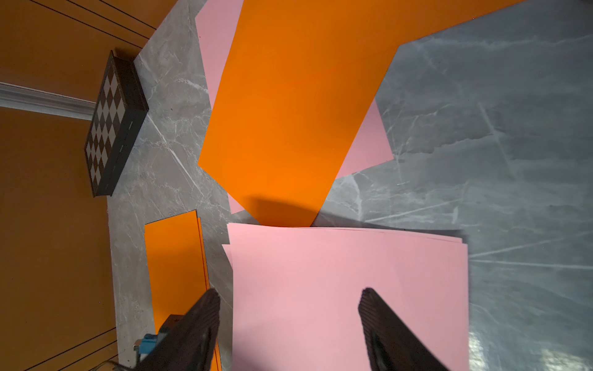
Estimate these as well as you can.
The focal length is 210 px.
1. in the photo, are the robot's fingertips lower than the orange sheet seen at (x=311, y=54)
yes
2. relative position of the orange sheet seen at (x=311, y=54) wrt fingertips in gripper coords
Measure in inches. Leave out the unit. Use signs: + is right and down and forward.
0.8, -4.0, 7.1
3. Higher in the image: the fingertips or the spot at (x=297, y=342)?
the fingertips
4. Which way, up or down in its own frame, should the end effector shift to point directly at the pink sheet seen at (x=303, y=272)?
down
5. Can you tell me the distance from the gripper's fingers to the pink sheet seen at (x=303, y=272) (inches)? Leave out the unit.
5.1
